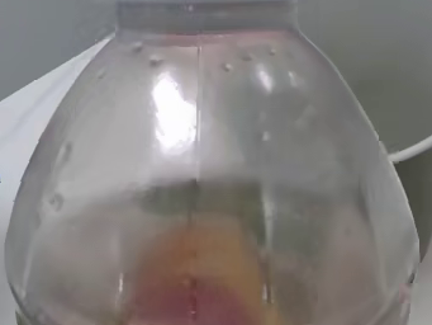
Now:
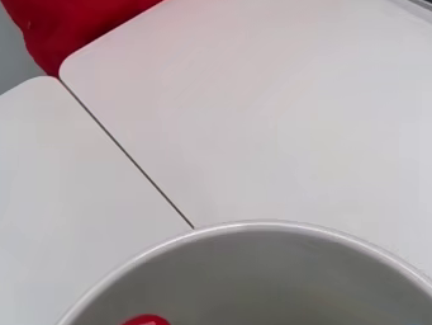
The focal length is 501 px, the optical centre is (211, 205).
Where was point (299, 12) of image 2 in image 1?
out of view
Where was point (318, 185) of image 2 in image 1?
hidden
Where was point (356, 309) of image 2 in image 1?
[396, 38]
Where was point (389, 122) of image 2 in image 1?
out of view
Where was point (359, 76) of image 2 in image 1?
out of view
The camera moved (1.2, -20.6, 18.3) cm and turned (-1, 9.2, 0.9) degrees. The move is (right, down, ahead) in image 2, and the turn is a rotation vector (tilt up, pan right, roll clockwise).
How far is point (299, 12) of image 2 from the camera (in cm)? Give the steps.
Same point in image 1: out of view, so can't triangulate
Depth: about 70.0 cm
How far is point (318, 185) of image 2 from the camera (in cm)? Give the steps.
Same point in image 1: hidden, so can't triangulate
Depth: about 52.4 cm
